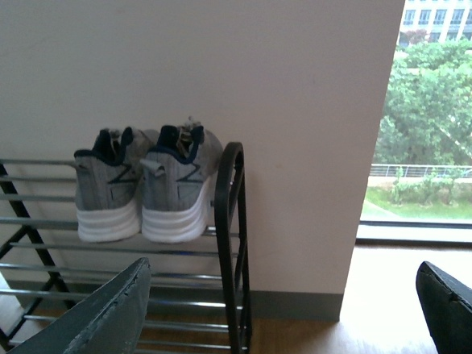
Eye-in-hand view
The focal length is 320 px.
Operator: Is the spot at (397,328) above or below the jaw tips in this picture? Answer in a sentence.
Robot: In the picture, the spot at (397,328) is below the jaw tips.
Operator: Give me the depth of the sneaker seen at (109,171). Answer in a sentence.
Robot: As far as I can tell, the sneaker seen at (109,171) is 36.7 cm from the camera.
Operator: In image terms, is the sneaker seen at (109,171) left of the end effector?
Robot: Yep
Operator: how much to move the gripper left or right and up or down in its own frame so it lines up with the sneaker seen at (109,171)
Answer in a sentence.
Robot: In the gripper's frame, pointing the fingers straight at the sneaker seen at (109,171) calls for a shift of 17.9 cm left and 8.8 cm down.
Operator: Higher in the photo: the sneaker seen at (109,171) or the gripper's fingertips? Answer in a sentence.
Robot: The sneaker seen at (109,171) is higher in the photo.
